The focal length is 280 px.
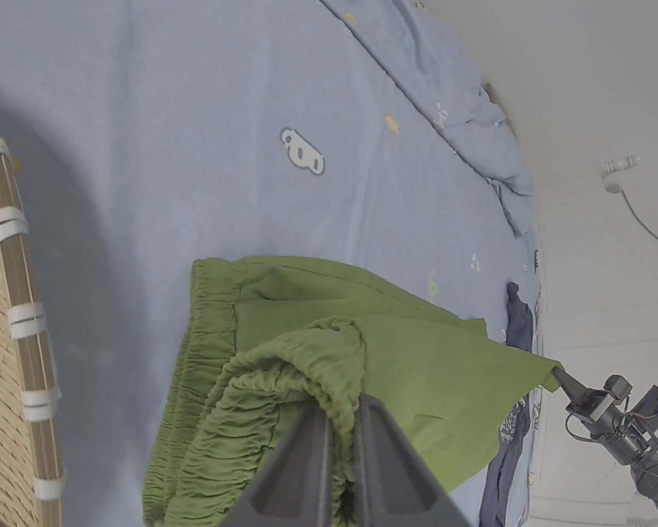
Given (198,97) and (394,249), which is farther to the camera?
(394,249)

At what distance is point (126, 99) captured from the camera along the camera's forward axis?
0.487ft

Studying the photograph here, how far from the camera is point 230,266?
0.570ft

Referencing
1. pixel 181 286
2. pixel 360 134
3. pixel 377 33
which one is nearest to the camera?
pixel 181 286

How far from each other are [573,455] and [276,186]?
117.2 cm

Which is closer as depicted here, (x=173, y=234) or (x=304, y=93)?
(x=173, y=234)

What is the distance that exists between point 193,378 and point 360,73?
15.64 inches

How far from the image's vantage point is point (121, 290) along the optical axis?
0.139 m

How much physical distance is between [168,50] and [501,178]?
0.816m

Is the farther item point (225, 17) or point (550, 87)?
point (550, 87)

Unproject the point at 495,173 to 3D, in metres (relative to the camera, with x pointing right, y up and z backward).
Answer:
(0.441, 0.240, -0.663)

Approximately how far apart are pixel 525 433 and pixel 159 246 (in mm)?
965

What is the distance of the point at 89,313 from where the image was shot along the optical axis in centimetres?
12.6

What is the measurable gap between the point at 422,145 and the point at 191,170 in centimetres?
37.8

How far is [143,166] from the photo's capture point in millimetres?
156

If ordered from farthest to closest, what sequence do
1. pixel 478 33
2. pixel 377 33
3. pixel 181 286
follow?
pixel 478 33 → pixel 377 33 → pixel 181 286

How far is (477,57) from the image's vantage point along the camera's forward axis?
3.675ft

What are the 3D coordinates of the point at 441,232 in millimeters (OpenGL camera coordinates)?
(177, 49, -423)

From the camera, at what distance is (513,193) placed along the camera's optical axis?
2.486ft

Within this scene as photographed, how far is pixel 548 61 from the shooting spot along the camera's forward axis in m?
0.983

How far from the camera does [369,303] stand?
0.253 m

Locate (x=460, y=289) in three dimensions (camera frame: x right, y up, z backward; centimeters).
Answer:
(21.6, -4.4, -43.9)

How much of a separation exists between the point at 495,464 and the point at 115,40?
82.5cm
